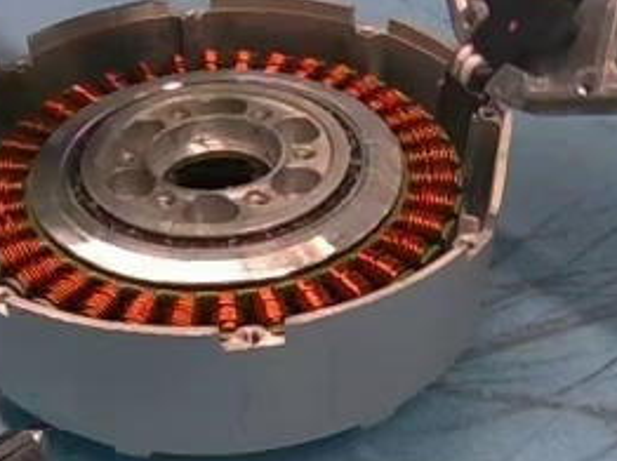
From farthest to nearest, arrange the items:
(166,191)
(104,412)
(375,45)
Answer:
(375,45)
(166,191)
(104,412)

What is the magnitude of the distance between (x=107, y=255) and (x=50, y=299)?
1.1cm

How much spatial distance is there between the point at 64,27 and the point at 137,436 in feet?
0.28

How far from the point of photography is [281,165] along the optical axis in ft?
0.49

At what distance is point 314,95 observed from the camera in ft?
0.55

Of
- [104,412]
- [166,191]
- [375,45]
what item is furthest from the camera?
[375,45]

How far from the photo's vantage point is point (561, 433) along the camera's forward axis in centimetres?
14.3

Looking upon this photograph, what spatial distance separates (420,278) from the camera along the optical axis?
0.395ft

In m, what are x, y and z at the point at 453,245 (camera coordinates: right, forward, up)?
(0.020, 0.131, -0.002)

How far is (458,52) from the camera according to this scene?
16.6cm

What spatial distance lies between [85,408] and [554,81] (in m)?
0.09

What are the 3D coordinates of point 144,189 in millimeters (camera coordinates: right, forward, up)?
(-27, 152, 6)

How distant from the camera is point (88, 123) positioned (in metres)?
0.16

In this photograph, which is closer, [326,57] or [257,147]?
[257,147]

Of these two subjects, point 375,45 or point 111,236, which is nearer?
point 111,236

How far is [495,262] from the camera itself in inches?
6.90

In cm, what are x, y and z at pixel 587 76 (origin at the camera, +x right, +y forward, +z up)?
(4.1, 14.2, 2.2)

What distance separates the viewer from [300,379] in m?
0.12

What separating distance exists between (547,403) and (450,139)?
0.161ft

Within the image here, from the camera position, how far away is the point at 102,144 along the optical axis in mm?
157

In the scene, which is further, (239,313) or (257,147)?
(257,147)

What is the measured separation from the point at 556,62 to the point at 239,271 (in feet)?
0.20
